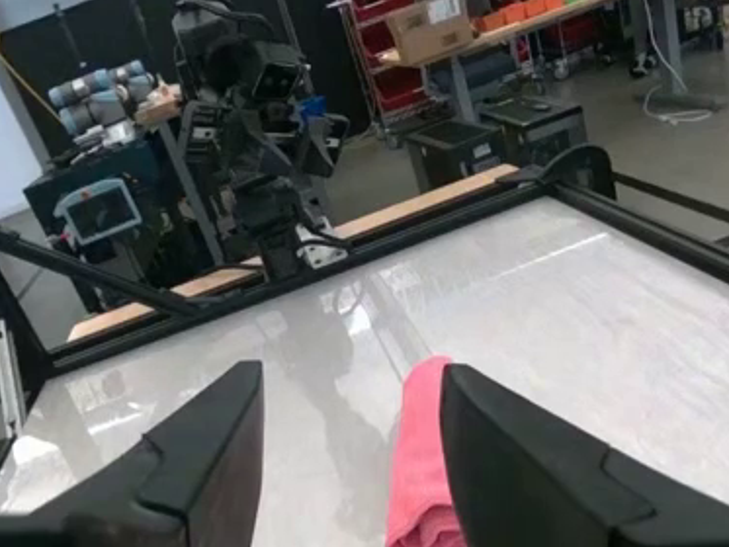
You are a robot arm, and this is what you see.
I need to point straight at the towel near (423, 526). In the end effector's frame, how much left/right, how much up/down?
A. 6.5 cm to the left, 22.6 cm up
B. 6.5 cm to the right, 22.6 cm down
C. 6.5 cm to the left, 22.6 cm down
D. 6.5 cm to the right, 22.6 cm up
B
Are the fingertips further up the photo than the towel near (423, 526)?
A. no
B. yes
B
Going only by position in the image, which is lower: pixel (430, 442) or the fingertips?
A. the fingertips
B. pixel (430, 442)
B
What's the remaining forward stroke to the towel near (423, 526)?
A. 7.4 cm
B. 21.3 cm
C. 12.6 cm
B
